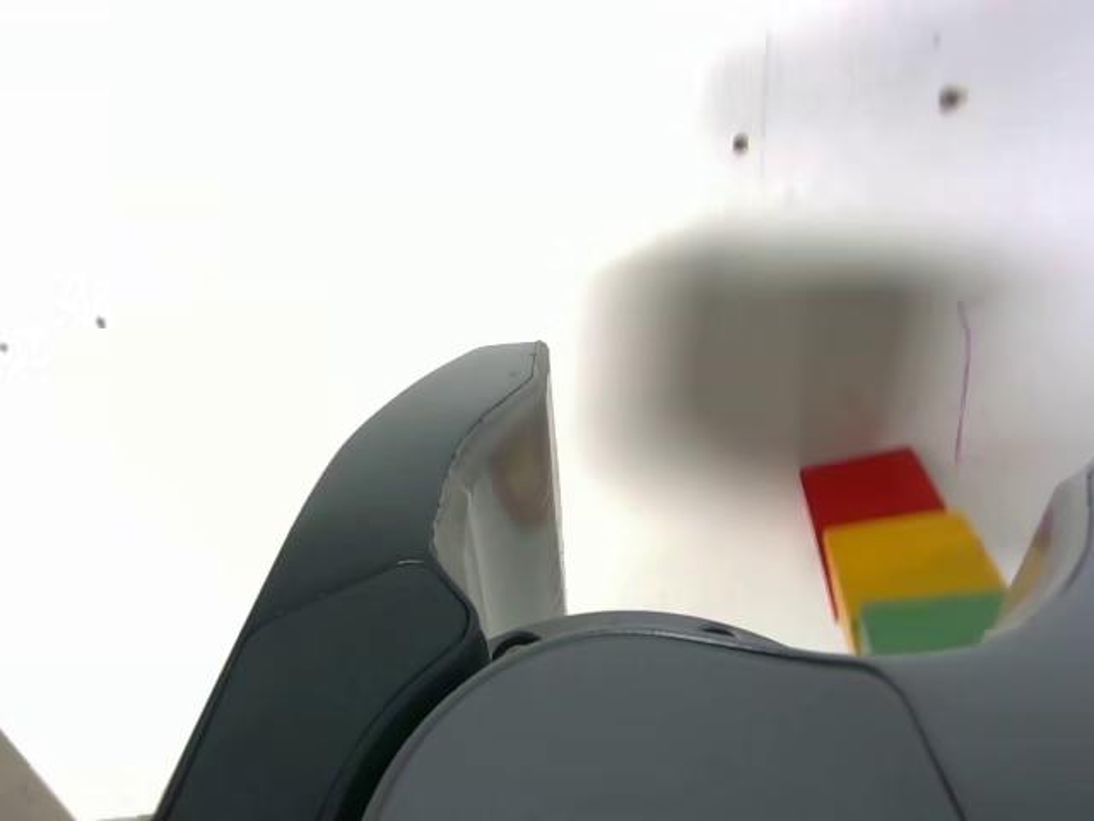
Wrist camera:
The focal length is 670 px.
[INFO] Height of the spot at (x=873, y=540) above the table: 4 cm
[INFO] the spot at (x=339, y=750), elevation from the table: 19 cm
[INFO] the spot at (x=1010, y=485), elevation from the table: 0 cm
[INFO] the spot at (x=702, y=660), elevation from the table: 18 cm
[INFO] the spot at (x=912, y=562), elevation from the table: 5 cm
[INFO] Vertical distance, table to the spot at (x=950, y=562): 5 cm
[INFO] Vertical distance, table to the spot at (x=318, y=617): 18 cm
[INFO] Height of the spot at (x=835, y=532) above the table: 3 cm
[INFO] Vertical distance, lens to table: 22 cm
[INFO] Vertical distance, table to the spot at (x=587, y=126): 0 cm
